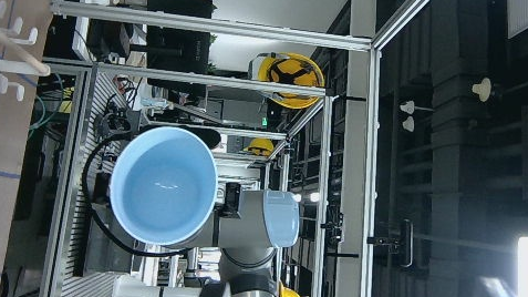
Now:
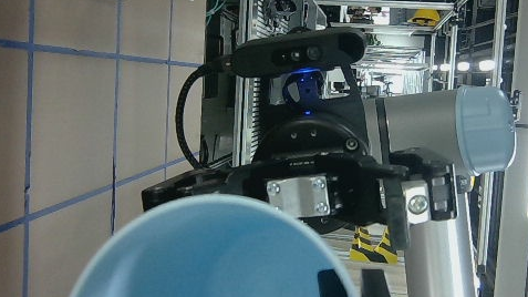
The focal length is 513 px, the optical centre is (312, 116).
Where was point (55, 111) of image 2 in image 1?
out of view
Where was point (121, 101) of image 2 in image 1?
out of view
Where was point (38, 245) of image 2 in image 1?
out of view
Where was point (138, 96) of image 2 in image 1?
out of view
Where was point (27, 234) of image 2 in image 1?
out of view
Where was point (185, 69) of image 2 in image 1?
out of view
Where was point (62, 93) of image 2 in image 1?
out of view
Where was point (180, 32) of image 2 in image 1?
out of view
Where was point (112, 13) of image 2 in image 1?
out of view
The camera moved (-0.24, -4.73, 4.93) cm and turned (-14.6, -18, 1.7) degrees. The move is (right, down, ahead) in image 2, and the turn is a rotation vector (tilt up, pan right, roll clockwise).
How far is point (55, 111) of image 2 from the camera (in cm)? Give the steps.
Same point in image 1: out of view, so can't triangulate
Depth ≈ 77.2 cm
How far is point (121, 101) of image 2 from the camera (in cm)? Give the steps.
Same point in image 1: out of view, so can't triangulate
Depth ≈ 96.9 cm
